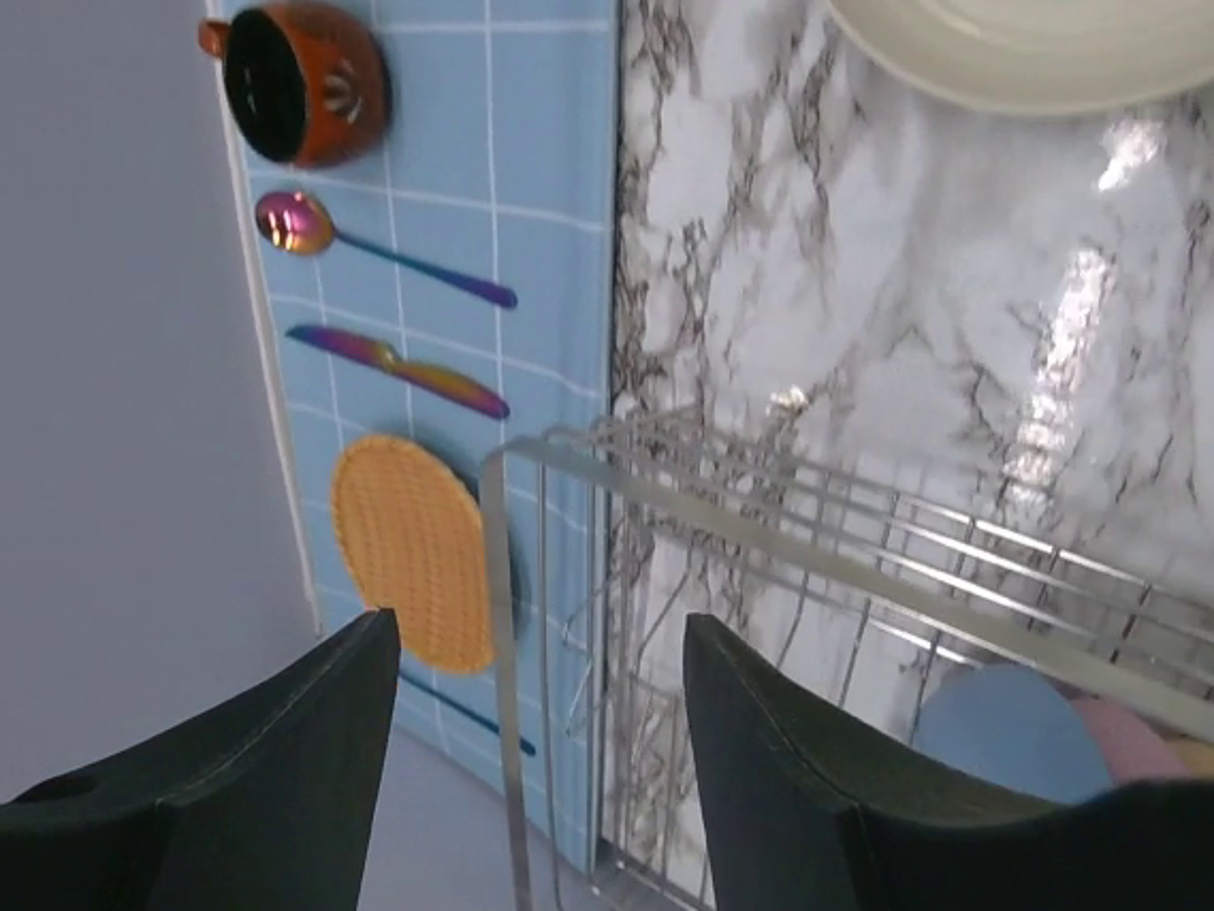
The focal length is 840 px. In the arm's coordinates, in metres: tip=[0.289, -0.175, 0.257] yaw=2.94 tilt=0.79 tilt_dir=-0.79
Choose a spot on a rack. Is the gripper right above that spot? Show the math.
Rack: at (880, 574)
Spot straight below the gripper: (972, 348)
Gap right in the image ≈ 0.013 m (measured parallel to the ground, though from here the point appears left of the landing spot)
Gap up in the image ≈ -0.047 m
Image right, in the arm's axes = (cos(yaw), sin(yaw)) = (cos(2.94), sin(2.94)) = (-0.980, 0.200)
Image up, in the arm's axes = (-sin(yaw), cos(yaw)) = (-0.200, -0.980)
Move = gap right * image right + gap up * image up = 0.013 * (-0.980, 0.200) + (-0.047) * (-0.200, -0.980) = (-0.003, 0.049) m
Target = tip + move = (0.289, -0.175) + (-0.003, 0.049) = (0.286, -0.126) m
Distance to move = sqrt((-0.003)^2 + 0.049^2) = 0.049 m
Lined up (within 0.02 m)? 0.049 >= 0.02, so no
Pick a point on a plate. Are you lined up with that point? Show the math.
Plate: at (1055, 58)
Spot straight below the gripper: (972, 348)
Gap right in the image ≈ 0.008 m
Gap up in the image ≈ 0.097 m
Image right, in the arm's axes = (cos(yaw), sin(yaw)) = (cos(2.94), sin(2.94)) = (-0.980, 0.200)
Image up, in the arm's axes = (-sin(yaw), cos(yaw)) = (-0.200, -0.980)
Move = gap right * image right + gap up * image up = 0.008 * (-0.980, 0.200) + 0.097 * (-0.200, -0.980) = (-0.027, -0.093) m
Target = tip + move = (0.289, -0.175) + (-0.027, -0.093) = (0.262, -0.268) m
Distance to move = sqrt((-0.027)^2 + (-0.093)^2) = 0.097 m
Lined up (within 0.02 m)? 0.097 >= 0.02, so no
